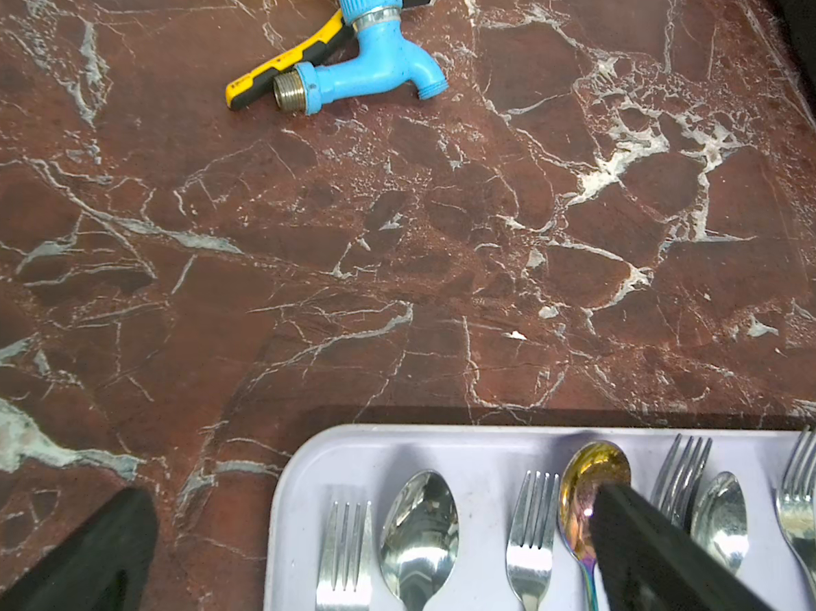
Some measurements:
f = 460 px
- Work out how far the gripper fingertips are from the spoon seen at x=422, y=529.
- Approximately 12.7 centimetres.
